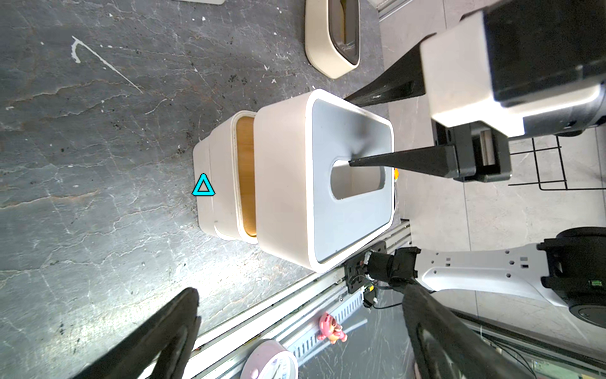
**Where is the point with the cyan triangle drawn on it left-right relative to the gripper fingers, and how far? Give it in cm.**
left: 12.0

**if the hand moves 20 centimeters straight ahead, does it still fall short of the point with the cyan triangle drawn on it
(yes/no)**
no

